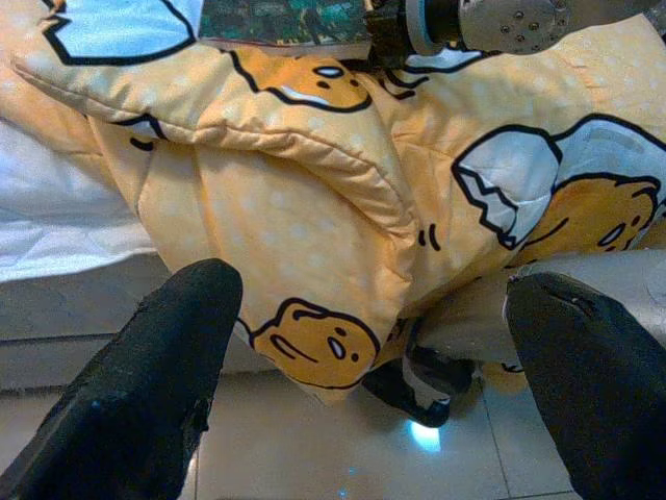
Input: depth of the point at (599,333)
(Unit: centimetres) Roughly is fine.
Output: 7 cm
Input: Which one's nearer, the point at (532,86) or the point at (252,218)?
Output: the point at (252,218)
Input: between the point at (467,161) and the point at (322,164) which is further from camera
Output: the point at (467,161)
